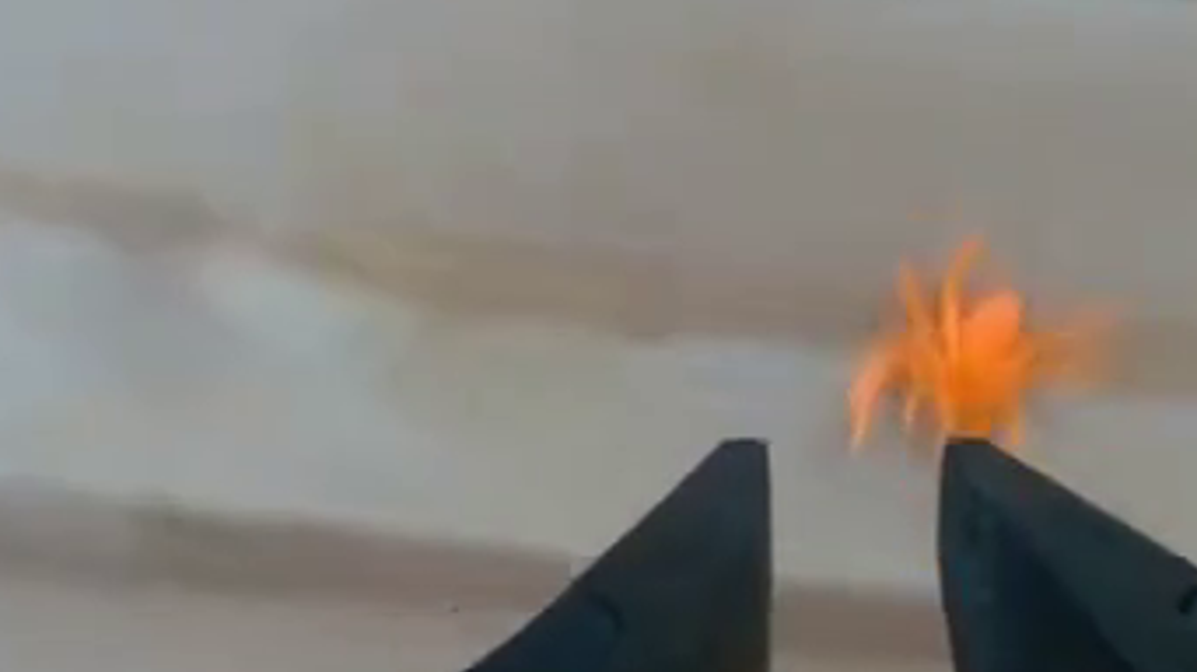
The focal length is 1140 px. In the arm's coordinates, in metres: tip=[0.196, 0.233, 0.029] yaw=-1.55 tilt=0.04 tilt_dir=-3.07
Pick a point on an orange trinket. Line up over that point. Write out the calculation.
Orange trinket: pixel (971, 358)
Where the gripper would land: (839, 307)
Error right in the image ≈ 0.018 m
Error up in the image ≈ -0.008 m
Image right, in the arm's axes = (cos(yaw), sin(yaw)) = (cos(-1.55), sin(-1.55)) = (0.021, -1.000)
Image up, in the arm's axes = (-sin(yaw), cos(yaw)) = (1.000, 0.021)
Move = error right * image right + error up * image up = 0.018 * (0.021, -1.000) + (-0.008) * (1.000, 0.021) = (-0.008, -0.018) m
Goal = tip + move = (0.196, 0.233) + (-0.008, -0.018) = (0.188, 0.215) m
Length of the move = sqrt((-0.008)^2 + (-0.018)^2) = 0.01970 m
Already lined up (within 0.02 m)? 0.01970 < 0.02, so yes
